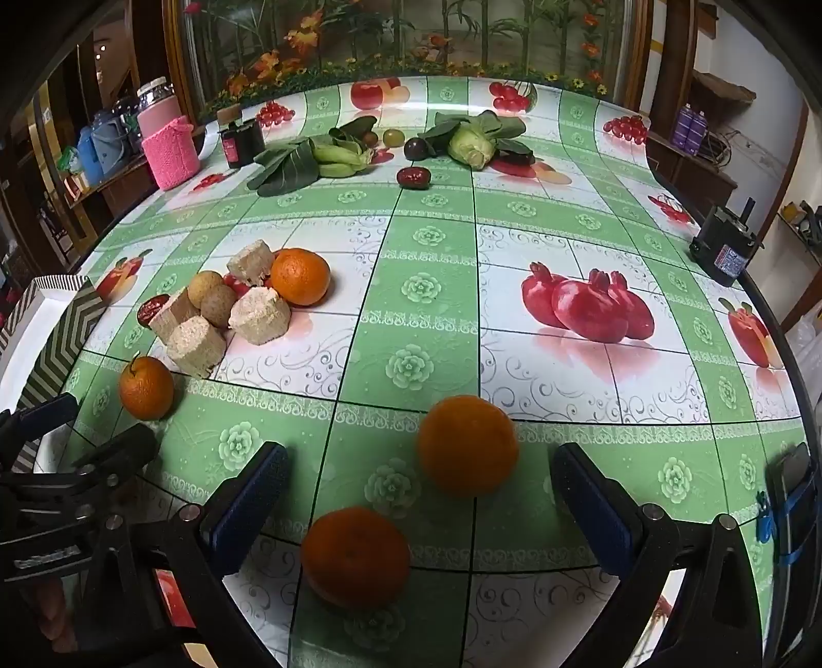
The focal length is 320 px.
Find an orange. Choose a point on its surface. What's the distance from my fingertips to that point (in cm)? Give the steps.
Where the fingertips would meet: pixel (422, 441), depth ≈ 12.9 cm
Orange: pixel (466, 441), depth ≈ 9.1 cm
Forward = object depth - fingertip depth = 9.1 - 12.9 = -3.8 cm
Right of the fingertips ≈ 1.3 cm
Down from the fingertips ≈ -1.1 cm
Total distance = √(forward² + right² + down²) = √((-3.8)² + 1.3² + (-1.1)²) = 4.2 cm
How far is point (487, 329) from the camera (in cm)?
14.9
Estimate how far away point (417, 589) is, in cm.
8.5
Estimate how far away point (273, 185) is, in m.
0.24
